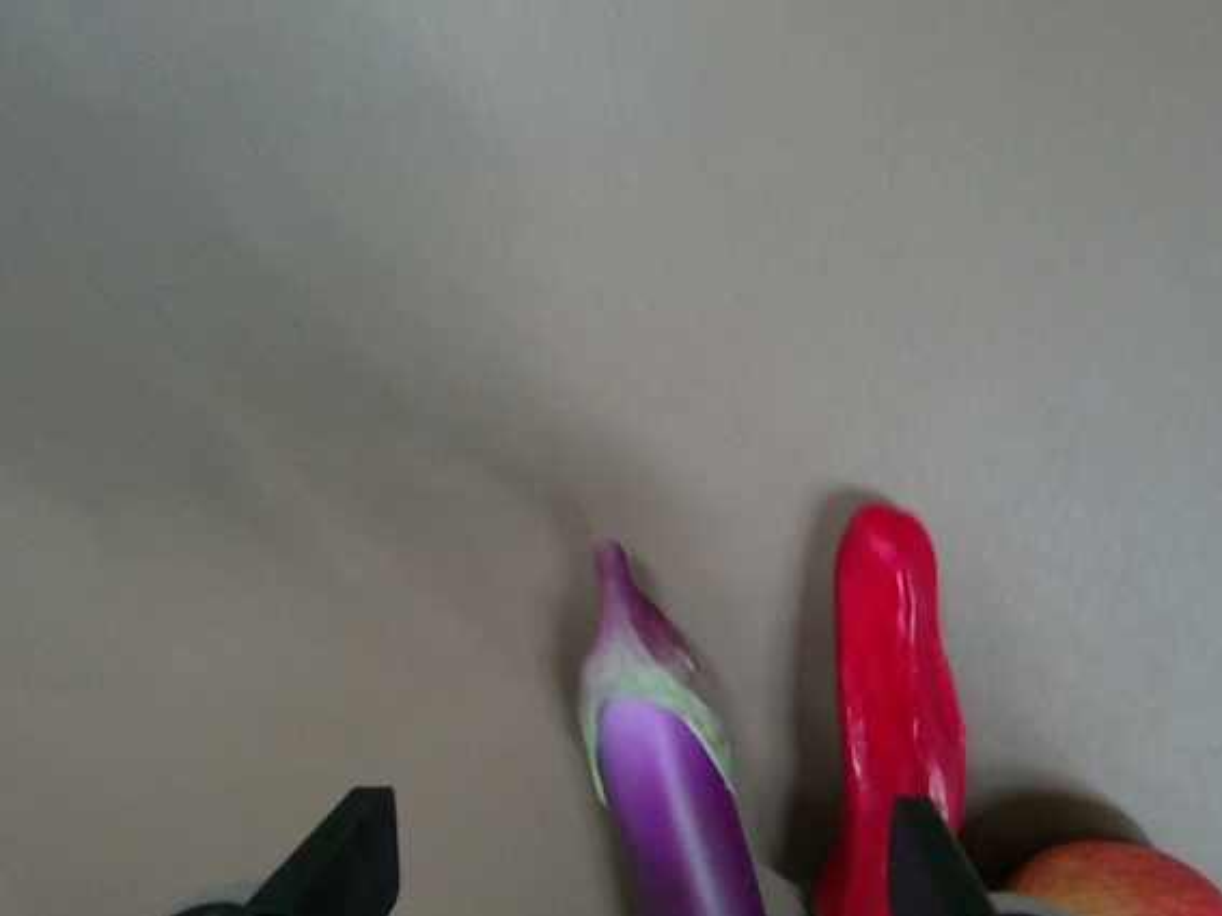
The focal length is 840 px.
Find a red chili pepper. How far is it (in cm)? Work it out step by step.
Pixel: (897, 701)
Endpoints: (842, 738), (964, 745)
Size in the image = √((964 - 842)² + (745 - 738)²) = 122 px
True size ≈ 3.3 cm
Distance = focal length × true size / size in the image = 840 × 3.3 / 122 = 22.7 cm
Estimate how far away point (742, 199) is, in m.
0.219
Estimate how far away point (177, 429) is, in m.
0.230
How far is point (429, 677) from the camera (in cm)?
24.7
